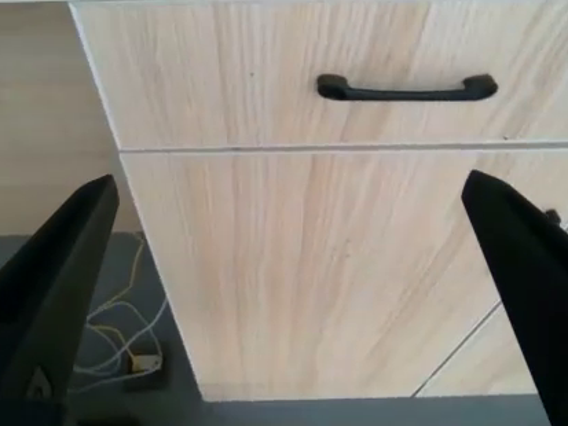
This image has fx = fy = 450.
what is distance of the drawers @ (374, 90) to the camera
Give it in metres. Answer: 0.332 m.
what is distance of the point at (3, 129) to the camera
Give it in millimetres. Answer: 1019 mm.
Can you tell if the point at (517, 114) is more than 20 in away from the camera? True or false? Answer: False.
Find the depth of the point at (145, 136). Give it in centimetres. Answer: 35.9 cm.
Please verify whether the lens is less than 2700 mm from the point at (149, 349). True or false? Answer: True.
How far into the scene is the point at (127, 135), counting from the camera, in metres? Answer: 0.356 m.
